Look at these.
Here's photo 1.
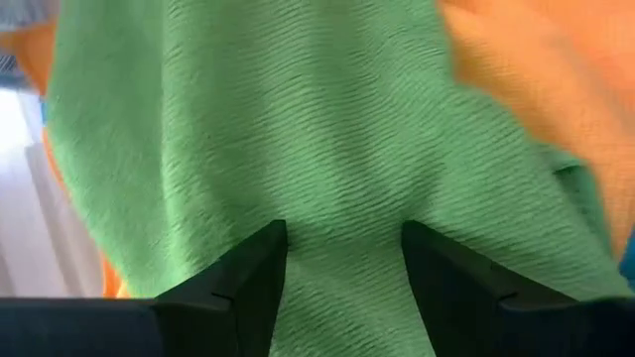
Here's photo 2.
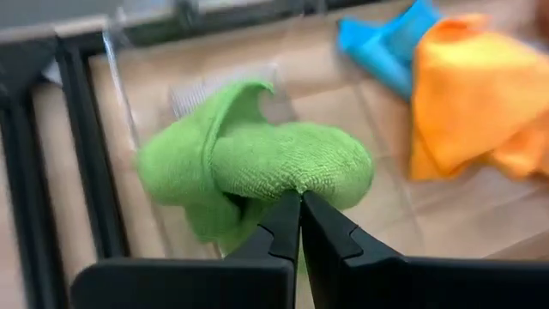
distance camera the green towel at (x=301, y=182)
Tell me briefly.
About 0.108m.
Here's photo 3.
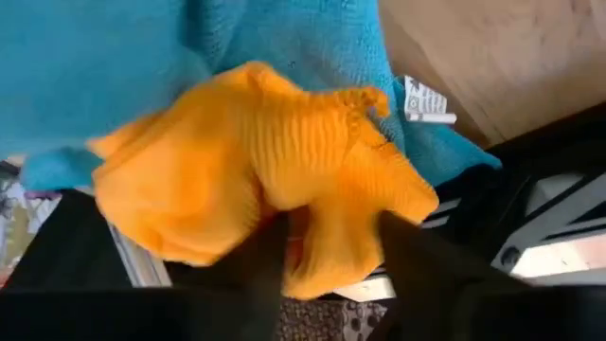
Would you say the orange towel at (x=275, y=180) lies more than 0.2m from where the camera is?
no
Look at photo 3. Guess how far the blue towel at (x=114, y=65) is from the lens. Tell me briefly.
Close to 0.100m.
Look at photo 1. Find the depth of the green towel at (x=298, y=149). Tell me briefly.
Estimated at 0.106m.
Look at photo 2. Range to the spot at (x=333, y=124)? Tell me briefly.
Maybe 0.305m.
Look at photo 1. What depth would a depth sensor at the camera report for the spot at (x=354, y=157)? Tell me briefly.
The depth is 0.104m.
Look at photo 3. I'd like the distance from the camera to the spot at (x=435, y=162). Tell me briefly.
Depth: 0.142m.
